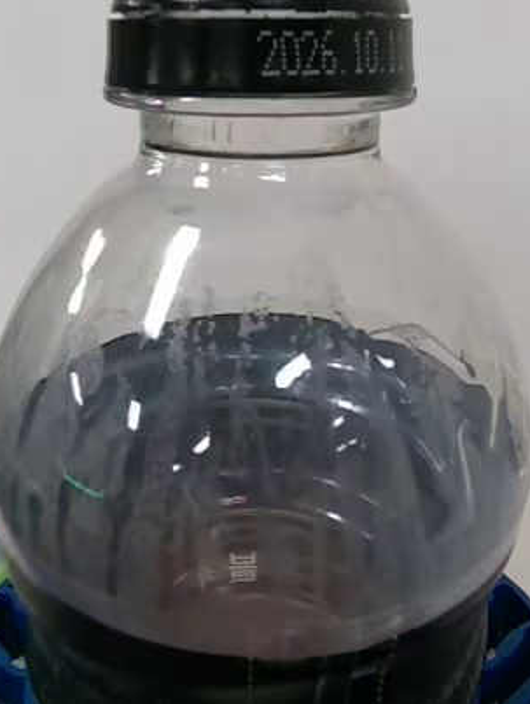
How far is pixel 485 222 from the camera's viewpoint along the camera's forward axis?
1.229 feet

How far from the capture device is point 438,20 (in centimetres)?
36.3

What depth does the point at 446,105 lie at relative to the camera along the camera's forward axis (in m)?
0.371

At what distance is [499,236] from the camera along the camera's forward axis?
371 millimetres

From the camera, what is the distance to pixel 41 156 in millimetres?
684

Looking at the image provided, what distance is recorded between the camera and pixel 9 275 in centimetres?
81.3

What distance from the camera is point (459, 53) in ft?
1.180
